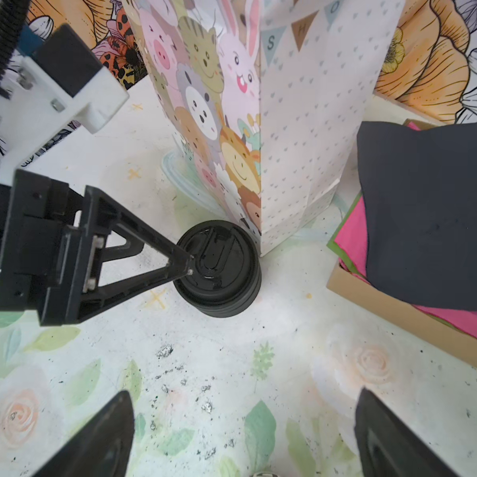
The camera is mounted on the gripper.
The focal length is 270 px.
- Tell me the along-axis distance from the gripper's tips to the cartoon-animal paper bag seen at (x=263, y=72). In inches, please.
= 3.7
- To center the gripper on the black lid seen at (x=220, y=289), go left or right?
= left
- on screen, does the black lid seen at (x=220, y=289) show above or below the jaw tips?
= above
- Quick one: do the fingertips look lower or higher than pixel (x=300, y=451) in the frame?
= higher
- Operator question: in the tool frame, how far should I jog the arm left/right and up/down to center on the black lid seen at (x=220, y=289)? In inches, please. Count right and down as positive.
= (-1.0, 2.3)
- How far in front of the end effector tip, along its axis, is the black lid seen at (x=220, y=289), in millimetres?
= 152
